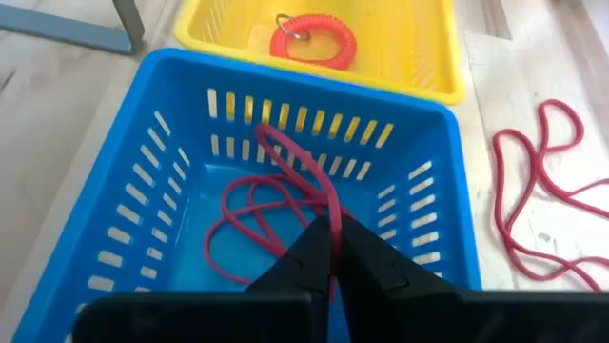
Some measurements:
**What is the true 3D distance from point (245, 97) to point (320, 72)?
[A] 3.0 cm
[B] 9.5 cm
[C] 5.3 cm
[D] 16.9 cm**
A

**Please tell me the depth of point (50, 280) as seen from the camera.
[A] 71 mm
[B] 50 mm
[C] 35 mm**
A

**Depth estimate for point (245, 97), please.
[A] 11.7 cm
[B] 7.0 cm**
A

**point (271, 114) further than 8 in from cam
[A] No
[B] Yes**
A

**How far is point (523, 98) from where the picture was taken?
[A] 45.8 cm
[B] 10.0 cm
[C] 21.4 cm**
C

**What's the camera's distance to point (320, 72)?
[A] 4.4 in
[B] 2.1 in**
A

